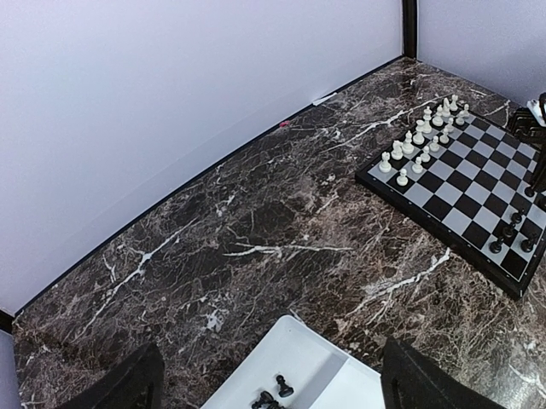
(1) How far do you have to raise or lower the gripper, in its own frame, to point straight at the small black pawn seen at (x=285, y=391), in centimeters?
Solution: Down: 18.8 centimeters
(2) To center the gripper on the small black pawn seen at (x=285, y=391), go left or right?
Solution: Right
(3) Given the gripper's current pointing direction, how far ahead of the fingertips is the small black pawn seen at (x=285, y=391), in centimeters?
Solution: Around 9.4 centimeters
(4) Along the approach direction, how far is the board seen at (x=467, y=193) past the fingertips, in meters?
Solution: Around 0.250 meters
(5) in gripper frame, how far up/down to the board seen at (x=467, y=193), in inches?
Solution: Down: 1.3 inches
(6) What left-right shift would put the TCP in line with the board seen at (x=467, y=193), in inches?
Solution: Right: 10.6 inches
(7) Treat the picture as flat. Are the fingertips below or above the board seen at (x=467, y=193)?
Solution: Below
